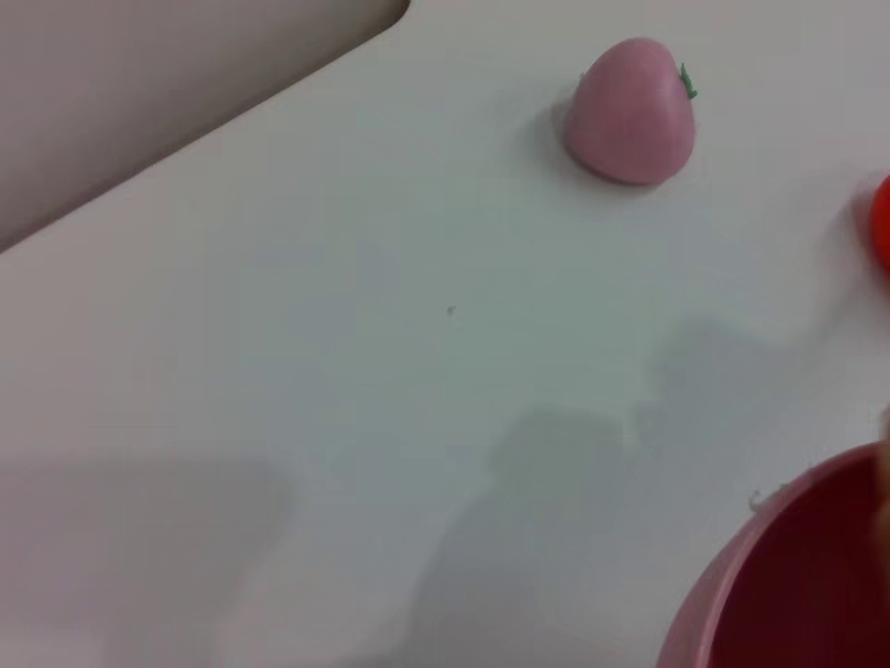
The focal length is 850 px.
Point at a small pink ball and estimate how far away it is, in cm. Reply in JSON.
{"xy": [634, 113], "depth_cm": 38.0}
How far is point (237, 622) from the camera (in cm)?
27.7
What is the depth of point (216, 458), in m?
0.304
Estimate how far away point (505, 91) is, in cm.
43.0
